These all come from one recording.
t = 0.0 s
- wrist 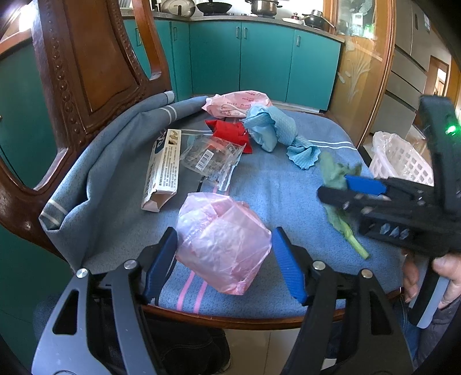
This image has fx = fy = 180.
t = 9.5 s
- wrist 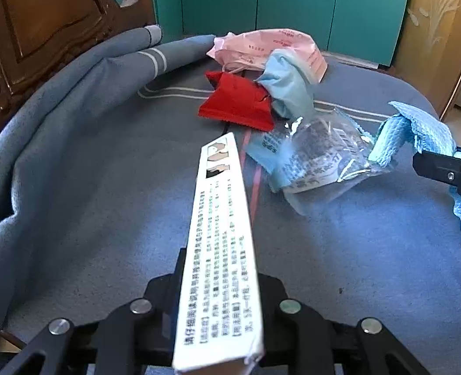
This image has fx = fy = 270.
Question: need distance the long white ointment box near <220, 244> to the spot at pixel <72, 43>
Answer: 209 mm

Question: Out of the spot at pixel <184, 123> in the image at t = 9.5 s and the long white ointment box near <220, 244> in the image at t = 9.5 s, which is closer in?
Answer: Closer: the long white ointment box near <220, 244> in the image at t = 9.5 s

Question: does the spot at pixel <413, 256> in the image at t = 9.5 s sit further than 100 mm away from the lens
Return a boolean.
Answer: True

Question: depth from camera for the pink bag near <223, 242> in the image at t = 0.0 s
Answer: 110 mm, roughly.

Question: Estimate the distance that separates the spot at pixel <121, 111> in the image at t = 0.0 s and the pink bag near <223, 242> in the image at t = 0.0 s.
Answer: ~226 mm

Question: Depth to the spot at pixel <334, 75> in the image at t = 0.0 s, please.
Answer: It's 1093 mm away.

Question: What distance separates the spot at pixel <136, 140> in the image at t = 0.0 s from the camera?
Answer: Somewhere near 228 mm.

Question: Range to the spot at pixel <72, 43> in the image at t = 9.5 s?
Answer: I'd say 174 mm.

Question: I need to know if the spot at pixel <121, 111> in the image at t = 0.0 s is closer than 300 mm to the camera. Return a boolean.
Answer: True

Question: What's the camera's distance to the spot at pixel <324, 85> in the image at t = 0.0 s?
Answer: 1192 mm from the camera.

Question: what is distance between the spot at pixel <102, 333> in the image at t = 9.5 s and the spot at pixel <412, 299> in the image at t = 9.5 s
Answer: roughly 176 mm

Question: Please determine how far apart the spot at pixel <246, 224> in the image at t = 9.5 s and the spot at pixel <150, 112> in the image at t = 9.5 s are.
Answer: My estimate is 202 mm.

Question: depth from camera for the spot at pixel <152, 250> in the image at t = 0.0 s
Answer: I'd estimate 83 mm.

